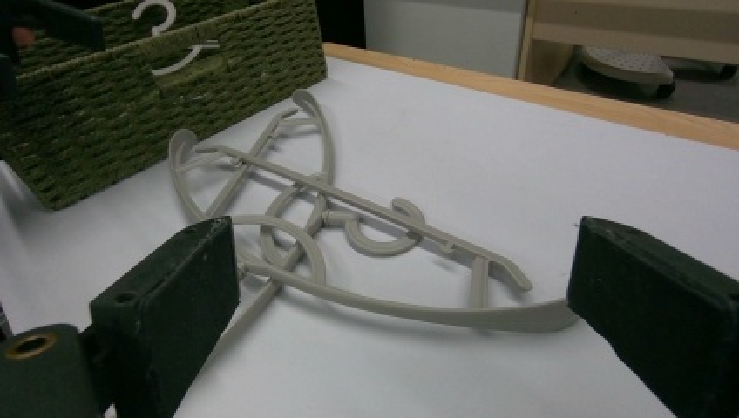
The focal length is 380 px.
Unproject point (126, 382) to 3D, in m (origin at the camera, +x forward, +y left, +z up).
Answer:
(0.061, 0.039, -0.028)

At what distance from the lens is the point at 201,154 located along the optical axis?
432 millimetres

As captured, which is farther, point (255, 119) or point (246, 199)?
point (255, 119)

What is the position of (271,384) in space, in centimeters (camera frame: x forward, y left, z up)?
(22.0, 5.7, -10.2)

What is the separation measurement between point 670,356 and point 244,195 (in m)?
0.344

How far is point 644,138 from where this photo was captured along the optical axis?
0.360 m

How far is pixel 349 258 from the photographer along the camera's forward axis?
0.288m

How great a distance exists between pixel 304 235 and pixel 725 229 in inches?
12.03

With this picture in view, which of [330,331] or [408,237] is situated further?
[408,237]

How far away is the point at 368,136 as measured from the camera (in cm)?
42.0

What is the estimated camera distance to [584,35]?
1249 mm

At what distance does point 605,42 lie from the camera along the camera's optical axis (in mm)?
1220

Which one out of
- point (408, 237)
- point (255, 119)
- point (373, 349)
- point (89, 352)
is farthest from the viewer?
point (255, 119)

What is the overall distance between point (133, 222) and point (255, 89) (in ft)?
0.728

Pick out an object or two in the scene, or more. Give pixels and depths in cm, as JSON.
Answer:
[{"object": "basket", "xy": [157, 96], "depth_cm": 40.0}]

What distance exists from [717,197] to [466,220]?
0.634ft

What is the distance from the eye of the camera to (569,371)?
20.6 cm

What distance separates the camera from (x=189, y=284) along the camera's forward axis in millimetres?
71
